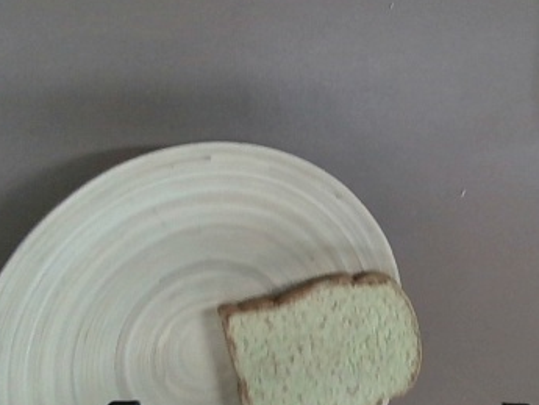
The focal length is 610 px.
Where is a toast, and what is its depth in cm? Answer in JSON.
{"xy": [324, 358], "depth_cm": 45.6}
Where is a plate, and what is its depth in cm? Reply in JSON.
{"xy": [89, 330], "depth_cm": 38.1}
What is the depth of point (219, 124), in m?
0.432
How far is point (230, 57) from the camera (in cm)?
42.8
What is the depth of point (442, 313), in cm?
57.0
